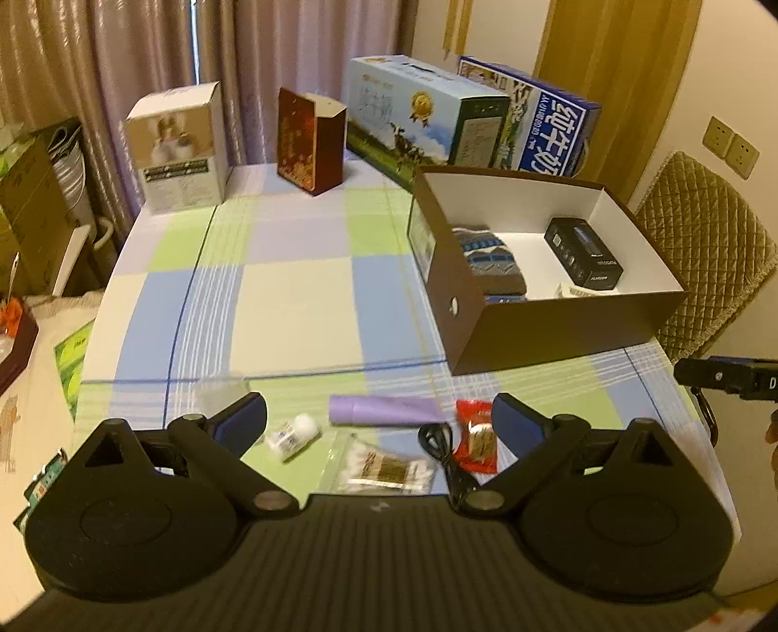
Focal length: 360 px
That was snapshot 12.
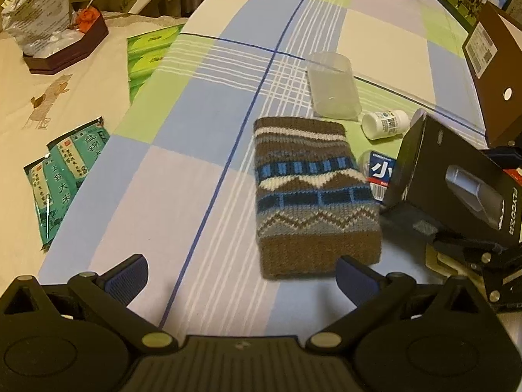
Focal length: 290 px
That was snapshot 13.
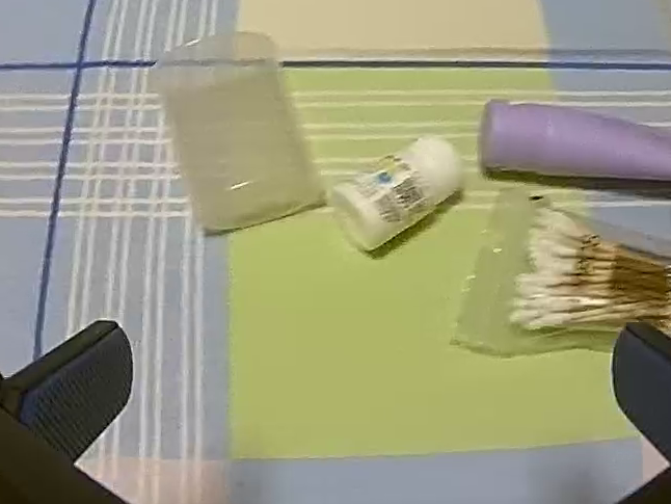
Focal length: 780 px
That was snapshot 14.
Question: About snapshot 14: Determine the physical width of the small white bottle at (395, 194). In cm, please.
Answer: About 2.7 cm.

